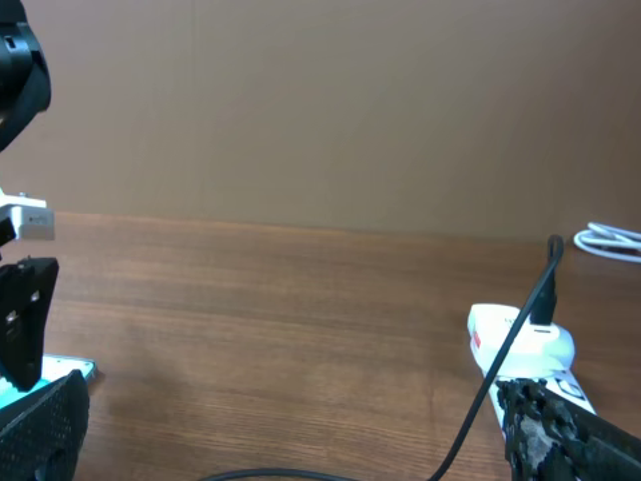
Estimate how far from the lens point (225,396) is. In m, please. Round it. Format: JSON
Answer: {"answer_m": 0.34}
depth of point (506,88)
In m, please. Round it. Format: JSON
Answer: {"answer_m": 0.55}
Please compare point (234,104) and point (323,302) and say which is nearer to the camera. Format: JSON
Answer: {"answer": "point (323,302)"}
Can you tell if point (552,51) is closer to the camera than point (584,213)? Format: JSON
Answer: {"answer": true}
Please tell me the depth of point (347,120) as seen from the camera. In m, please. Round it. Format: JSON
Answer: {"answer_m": 0.58}
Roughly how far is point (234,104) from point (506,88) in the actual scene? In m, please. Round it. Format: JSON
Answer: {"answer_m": 0.35}
